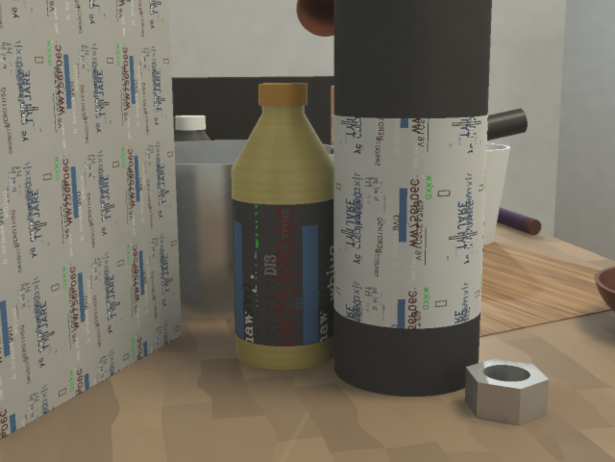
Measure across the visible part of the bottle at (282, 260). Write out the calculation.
Physical size ≈ 17.3 cm
Endpoints: (282, 83), (282, 369)
Apparent size = 369 − 83 = 286 px
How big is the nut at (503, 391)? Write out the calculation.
Physical size ≈ 4.2 cm
Endpoints: (465, 388), (546, 395)
Apparent size = √((546 − 465)² + (395 − 388)²) = 81 px
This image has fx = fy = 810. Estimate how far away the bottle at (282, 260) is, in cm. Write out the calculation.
Depth = focal length × physical size ÷ apparent size = 810 × 17.3 ÷ 286 = 49.0 cm
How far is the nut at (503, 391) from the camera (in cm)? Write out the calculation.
Depth = focal length × physical size ÷ apparent size = 810 × 4.2 ÷ 81 = 42.0 cm
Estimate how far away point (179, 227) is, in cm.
58.4
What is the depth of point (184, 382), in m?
0.48
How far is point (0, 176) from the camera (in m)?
0.39
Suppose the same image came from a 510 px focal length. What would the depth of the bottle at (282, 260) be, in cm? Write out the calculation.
Depth = focal length × physical size ÷ apparent size = 510 × 17.3 ÷ 286 = 30.8 cm
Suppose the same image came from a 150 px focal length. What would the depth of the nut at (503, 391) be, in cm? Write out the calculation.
Depth = focal length × physical size ÷ apparent size = 150 × 4.2 ÷ 81 = 7.8 cm
